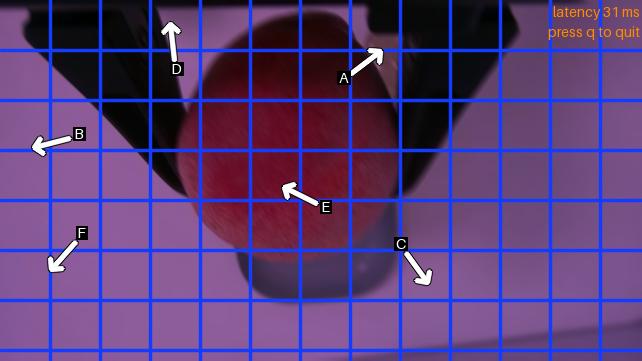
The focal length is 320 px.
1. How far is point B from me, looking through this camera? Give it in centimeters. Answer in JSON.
{"estimate_cm": 27.7}
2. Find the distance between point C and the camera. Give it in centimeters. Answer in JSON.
{"estimate_cm": 30.1}
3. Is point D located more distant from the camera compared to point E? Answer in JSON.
{"estimate": true}
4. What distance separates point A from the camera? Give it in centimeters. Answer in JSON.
{"estimate_cm": 23.2}
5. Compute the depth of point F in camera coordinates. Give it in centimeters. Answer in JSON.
{"estimate_cm": 29.7}
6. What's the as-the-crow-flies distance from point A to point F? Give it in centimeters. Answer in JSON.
{"estimate_cm": 34.9}
